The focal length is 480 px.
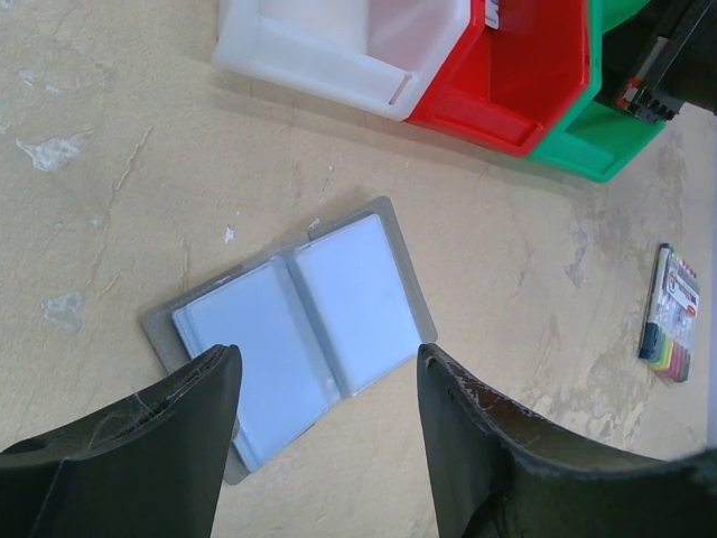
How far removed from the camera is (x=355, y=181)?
0.31 m

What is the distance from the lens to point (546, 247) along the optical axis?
43.0 centimetres

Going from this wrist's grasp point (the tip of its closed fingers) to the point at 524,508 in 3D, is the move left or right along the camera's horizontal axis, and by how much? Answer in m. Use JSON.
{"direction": "right", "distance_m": 0.030}

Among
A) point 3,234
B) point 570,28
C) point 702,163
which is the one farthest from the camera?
point 702,163

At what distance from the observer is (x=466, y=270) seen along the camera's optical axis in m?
0.37

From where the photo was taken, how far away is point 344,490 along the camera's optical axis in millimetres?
298

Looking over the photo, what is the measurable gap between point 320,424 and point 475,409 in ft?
0.70

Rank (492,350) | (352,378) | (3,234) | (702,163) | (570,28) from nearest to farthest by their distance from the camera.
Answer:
(3,234), (352,378), (570,28), (492,350), (702,163)

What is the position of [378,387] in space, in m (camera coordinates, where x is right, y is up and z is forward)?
(0.013, -0.077, 0.315)

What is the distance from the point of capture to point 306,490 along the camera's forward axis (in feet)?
0.92

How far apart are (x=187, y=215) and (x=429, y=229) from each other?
17.1cm

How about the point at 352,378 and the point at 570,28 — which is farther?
the point at 570,28

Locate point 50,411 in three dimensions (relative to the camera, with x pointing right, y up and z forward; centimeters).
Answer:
(-13.5, -6.2, 20.6)

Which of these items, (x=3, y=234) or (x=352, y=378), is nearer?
(x=3, y=234)

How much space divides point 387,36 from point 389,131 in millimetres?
58

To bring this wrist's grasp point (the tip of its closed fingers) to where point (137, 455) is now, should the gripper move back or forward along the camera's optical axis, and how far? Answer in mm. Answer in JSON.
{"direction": "back", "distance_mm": 73}

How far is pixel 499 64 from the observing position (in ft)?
1.25

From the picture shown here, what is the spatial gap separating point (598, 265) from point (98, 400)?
453 mm

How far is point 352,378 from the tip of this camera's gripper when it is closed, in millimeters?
143

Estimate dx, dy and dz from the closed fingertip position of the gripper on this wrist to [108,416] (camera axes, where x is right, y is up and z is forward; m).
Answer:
(-0.036, 0.000, -0.062)

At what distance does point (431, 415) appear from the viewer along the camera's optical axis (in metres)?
0.12

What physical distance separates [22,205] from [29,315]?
0.05 metres

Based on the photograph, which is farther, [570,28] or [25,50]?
[570,28]

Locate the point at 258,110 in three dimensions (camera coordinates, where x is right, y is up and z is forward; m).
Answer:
(-0.056, 0.088, 0.268)

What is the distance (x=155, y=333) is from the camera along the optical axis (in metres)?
0.23

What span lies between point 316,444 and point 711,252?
65.6 cm

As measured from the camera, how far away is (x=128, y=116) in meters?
0.23
